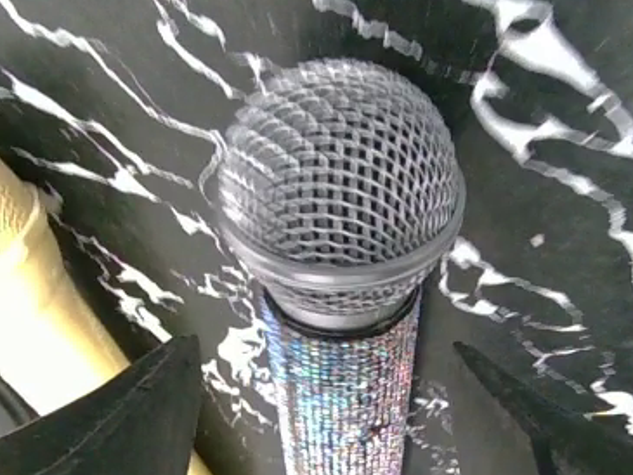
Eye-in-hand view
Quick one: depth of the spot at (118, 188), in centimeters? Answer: 20.1
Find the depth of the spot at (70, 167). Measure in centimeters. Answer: 20.1
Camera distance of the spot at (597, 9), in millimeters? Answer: 132
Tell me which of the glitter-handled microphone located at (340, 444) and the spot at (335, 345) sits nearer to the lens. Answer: spot at (335, 345)
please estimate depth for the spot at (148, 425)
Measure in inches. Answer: 4.1
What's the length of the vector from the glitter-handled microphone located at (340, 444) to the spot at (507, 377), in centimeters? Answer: 7.8
